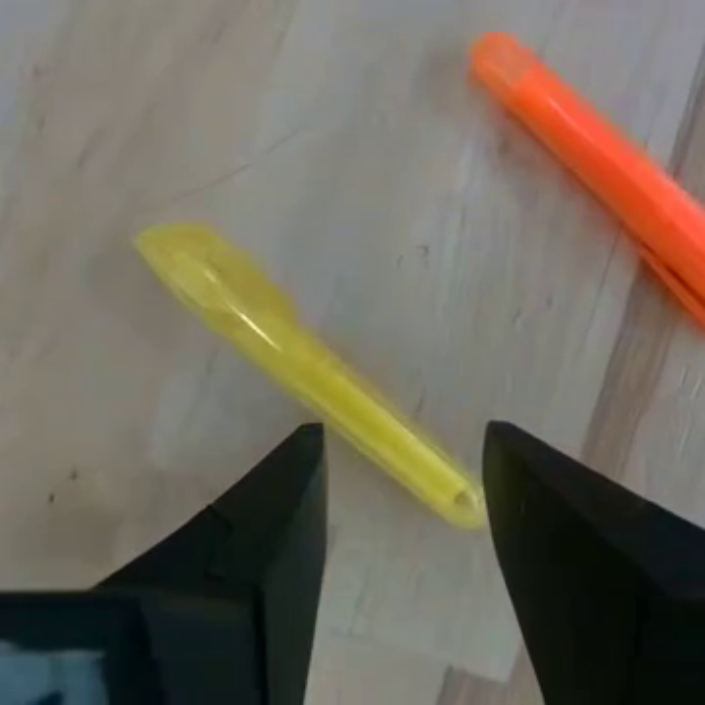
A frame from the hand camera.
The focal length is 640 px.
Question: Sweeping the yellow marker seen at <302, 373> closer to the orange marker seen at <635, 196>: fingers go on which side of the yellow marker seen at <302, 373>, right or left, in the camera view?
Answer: left

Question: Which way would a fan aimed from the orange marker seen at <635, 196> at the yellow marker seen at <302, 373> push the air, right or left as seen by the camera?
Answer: left

